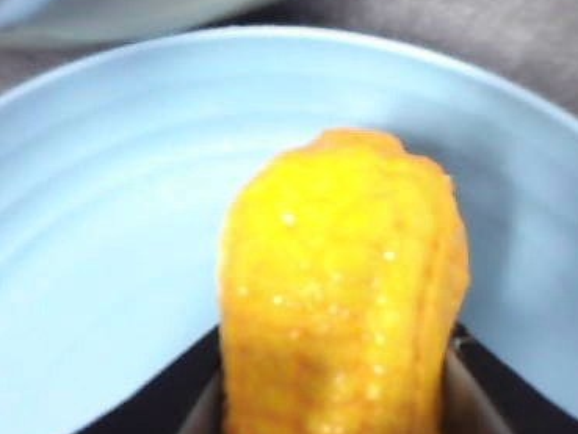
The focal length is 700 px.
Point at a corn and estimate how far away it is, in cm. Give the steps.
Location: (343, 249)
Edges: (222, 351), (442, 356)
Span in the image = √((442 − 222)² + (356 − 351)²) = 220 px
Physical span ≈ 3.3 cm
Depth = focal length × physical span / span in the image = 700 × 3.3 / 220 = 10.5 cm
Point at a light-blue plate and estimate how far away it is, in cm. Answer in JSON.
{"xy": [27, 268], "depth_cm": 15.9}
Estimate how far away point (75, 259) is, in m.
0.160
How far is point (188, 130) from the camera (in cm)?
15.8
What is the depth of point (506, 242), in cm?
14.8
